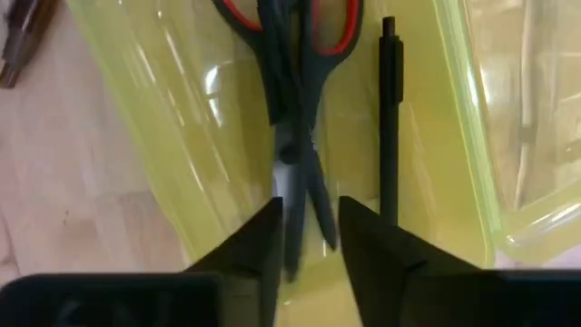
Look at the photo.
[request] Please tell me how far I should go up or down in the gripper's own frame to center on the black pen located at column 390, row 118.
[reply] 0.9 in up
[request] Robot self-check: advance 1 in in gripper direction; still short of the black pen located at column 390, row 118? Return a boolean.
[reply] True
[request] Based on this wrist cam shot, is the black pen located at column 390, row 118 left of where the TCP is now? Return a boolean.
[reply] False
